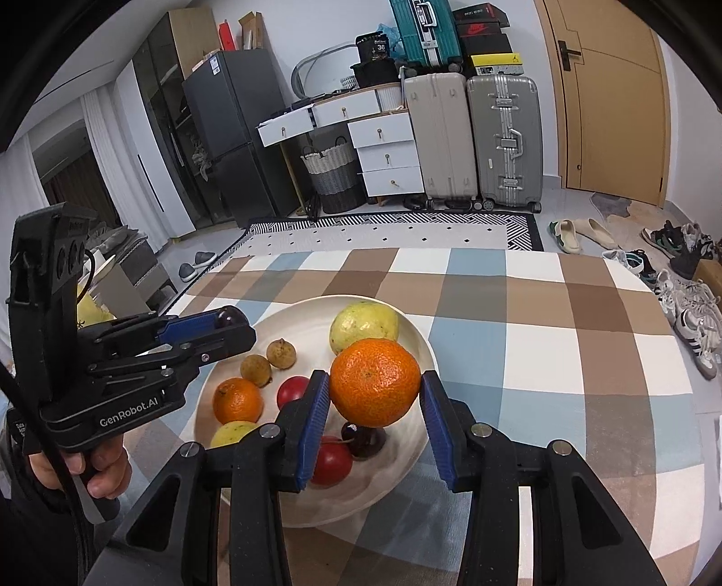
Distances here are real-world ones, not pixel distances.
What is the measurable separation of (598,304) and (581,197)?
189.0cm

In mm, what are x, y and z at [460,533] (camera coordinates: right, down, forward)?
(54, 139, 126)

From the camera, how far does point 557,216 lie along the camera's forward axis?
4.208 feet

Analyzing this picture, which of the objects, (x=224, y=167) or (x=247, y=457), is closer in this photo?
(x=247, y=457)

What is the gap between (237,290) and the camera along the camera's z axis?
411mm

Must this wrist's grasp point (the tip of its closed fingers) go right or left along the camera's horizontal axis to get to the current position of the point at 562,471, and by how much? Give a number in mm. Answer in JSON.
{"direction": "right", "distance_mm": 51}

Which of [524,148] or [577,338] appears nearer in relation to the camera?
[577,338]

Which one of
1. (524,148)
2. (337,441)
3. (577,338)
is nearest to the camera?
(337,441)

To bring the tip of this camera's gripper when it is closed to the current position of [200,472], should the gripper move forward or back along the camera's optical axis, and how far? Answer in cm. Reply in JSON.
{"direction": "back", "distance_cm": 7.2}

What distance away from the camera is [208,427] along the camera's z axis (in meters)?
0.202

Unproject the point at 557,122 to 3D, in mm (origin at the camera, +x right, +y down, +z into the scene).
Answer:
(1256, -1300, 1248)

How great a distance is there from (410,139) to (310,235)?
0.879m

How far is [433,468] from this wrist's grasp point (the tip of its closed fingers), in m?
0.089

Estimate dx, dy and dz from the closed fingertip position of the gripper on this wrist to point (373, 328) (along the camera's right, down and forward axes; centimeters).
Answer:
(-0.2, -2.4, 7.9)

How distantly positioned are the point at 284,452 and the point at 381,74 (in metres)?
1.811

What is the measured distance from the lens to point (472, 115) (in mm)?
1109

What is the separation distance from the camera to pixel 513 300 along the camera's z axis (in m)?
0.259

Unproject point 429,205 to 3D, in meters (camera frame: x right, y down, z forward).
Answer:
(0.348, -0.668, 1.632)

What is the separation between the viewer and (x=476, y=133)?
3.867ft

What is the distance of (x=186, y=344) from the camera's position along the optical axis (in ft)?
0.492

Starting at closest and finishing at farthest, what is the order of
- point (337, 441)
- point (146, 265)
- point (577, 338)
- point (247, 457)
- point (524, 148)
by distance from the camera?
point (247, 457)
point (337, 441)
point (577, 338)
point (524, 148)
point (146, 265)

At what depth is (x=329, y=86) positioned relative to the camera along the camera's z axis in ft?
5.170

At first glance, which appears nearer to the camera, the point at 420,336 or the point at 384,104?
the point at 420,336

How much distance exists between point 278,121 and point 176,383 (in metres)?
1.937

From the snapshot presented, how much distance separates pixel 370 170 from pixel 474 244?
0.860 m

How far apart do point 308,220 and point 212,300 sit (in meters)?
1.683

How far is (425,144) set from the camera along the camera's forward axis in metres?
1.354
